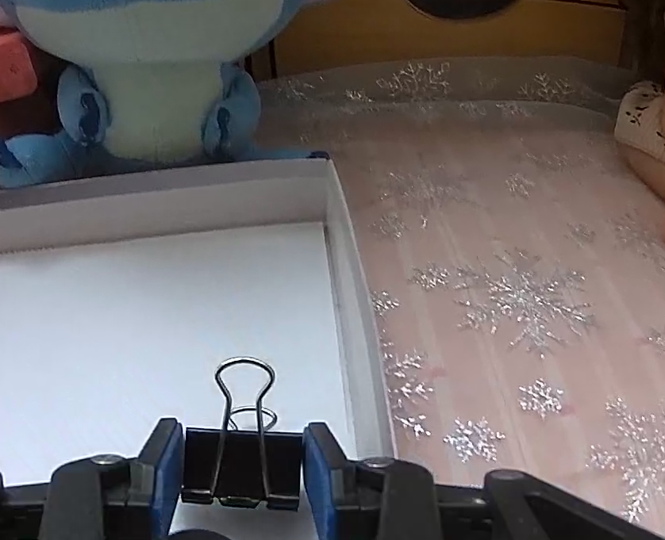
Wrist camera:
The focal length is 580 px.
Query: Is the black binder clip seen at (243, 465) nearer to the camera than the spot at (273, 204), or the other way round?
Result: The black binder clip seen at (243, 465).
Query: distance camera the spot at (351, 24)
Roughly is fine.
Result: 332 millimeters.
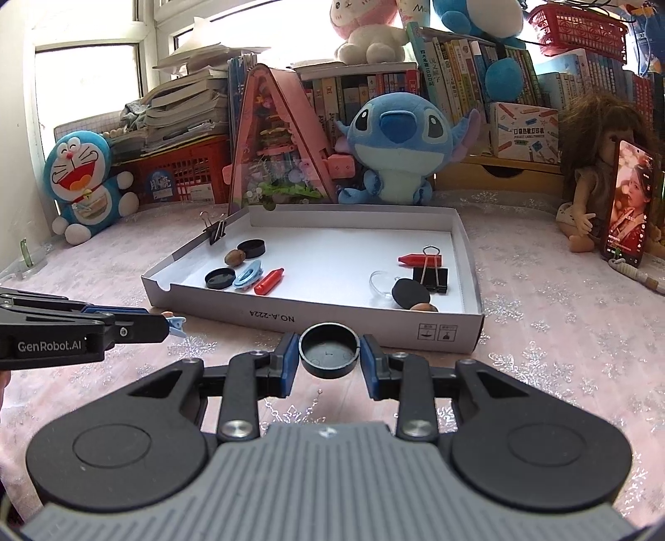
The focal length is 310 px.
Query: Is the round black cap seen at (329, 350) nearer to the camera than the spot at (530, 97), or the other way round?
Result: The round black cap seen at (329, 350).
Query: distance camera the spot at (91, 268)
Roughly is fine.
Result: 382 millimeters.
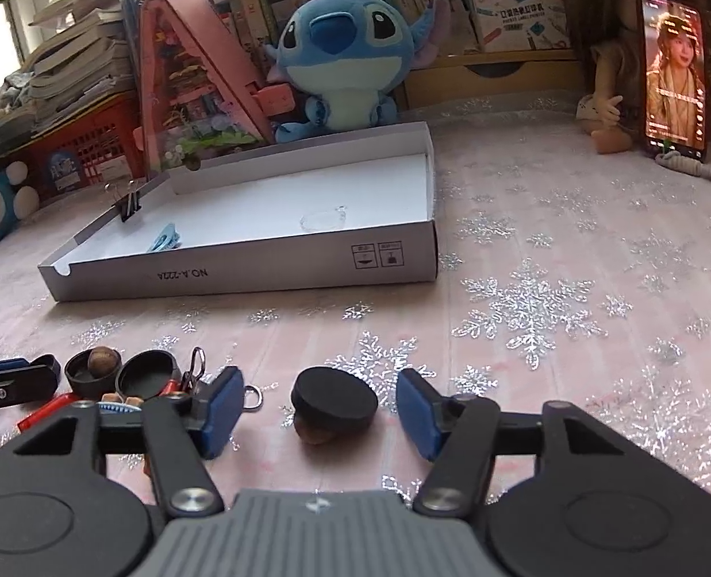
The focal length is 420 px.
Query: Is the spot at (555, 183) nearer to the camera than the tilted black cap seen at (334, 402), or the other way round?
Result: The tilted black cap seen at (334, 402).
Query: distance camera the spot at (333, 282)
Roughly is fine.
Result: 236 millimeters.
